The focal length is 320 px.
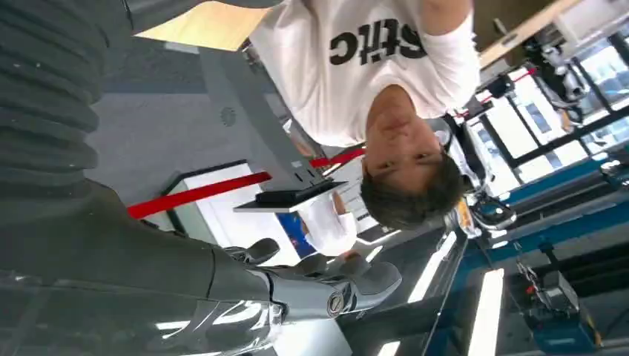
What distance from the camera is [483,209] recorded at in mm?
1869

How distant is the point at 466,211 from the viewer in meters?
1.906

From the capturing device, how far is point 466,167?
168.7cm

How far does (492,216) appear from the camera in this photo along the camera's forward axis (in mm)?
1829

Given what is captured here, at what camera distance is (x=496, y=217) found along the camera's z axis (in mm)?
1814

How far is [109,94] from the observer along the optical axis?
66.64 inches
